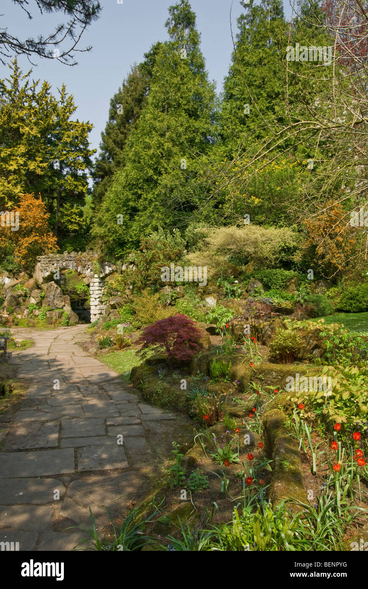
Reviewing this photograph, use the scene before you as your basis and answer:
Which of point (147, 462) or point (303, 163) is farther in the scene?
point (303, 163)

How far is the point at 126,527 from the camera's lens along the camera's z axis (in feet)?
8.25

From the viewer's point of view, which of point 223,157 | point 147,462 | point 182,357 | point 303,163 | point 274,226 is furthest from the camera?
point 223,157

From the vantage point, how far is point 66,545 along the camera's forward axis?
251 cm

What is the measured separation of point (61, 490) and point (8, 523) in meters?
0.57

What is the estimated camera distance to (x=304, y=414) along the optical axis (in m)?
3.47

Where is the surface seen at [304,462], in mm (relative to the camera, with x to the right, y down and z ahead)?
(960, 1341, 3018)

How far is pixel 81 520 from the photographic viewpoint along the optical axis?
112 inches

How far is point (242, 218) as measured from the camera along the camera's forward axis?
1291cm

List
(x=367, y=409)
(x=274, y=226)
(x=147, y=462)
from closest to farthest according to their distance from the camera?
(x=367, y=409) → (x=147, y=462) → (x=274, y=226)

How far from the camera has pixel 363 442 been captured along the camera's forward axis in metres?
3.06

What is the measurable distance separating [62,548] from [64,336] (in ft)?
36.9

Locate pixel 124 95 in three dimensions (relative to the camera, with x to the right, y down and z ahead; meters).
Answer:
(-3.81, -12.60, 24.06)

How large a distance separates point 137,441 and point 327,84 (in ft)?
15.3

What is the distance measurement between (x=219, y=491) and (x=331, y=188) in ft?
12.5

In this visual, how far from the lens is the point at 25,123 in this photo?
75.3ft

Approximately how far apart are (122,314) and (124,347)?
7.39 ft

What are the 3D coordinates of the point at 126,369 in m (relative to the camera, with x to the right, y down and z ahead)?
(-1.20, 1.56, 7.89)

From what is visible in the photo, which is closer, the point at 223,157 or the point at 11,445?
the point at 11,445

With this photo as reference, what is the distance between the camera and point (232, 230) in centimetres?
1230

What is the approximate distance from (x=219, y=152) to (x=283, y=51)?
1357cm

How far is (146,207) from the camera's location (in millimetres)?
16203

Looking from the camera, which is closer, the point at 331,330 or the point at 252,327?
the point at 331,330
